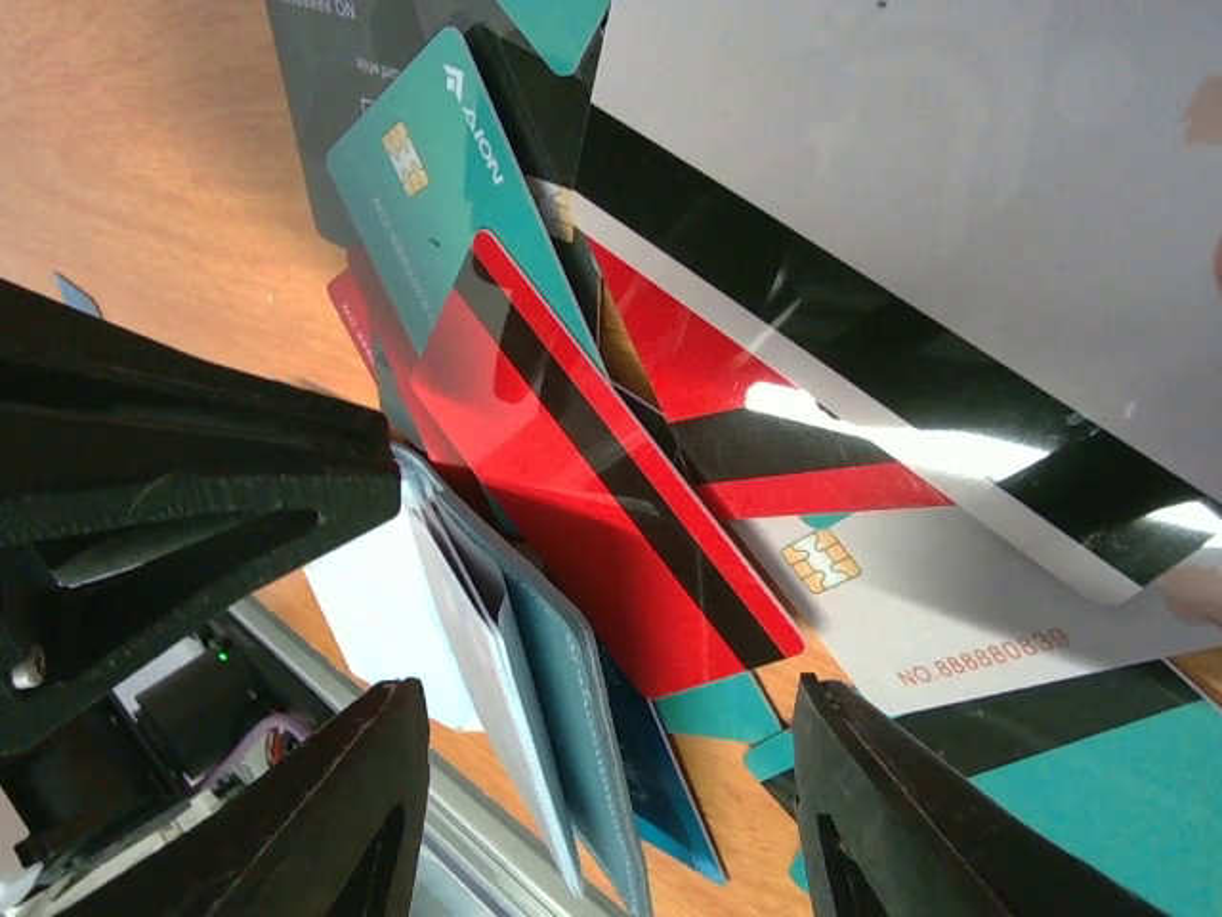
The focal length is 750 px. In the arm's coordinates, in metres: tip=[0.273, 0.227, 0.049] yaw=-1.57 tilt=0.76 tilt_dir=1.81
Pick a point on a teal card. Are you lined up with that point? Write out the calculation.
Teal card: pixel (426, 172)
Spot straight below the gripper: (760, 579)
Error right in the picture ≈ -0.071 m
Error up in the picture ≈ 0.049 m
Picture right, in the arm's axes = (cos(yaw), sin(yaw)) = (cos(-1.57), sin(-1.57)) = (0.001, -1.000)
Picture up, in the arm's axes = (-sin(yaw), cos(yaw)) = (1.000, 0.001)
Move = error right × picture right + error up × picture up = -0.071 × (0.001, -1.000) + 0.049 × (1.000, 0.001) = (0.049, 0.071) m
New position = tip + move = (0.273, 0.227) + (0.049, 0.071) = (0.322, 0.298) m
Length of the move = √(0.049² + 0.071²) = 0.086 m
Lined up (within 0.02 m)? 0.086 ≥ 0.02, so no
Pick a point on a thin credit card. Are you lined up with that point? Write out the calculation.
Thin credit card: pixel (537, 421)
Spot straight below the gripper: (760, 579)
Error right in the picture ≈ -0.049 m
Error up in the picture ≈ 0.008 m
Picture right, in the arm's axes = (cos(yaw), sin(yaw)) = (cos(-1.57), sin(-1.57)) = (0.001, -1.000)
Picture up, in the arm's axes = (-sin(yaw), cos(yaw)) = (1.000, 0.001)
Move = error right × picture right + error up × picture up = -0.049 × (0.001, -1.000) + 0.008 × (1.000, 0.001) = (0.008, 0.049) m
New position = tip + move = (0.273, 0.227) + (0.008, 0.049) = (0.281, 0.276) m
Length of the move = √(0.008² + 0.049²) = 0.050 m
Lined up (within 0.02 m)? 0.050 ≥ 0.02, so no
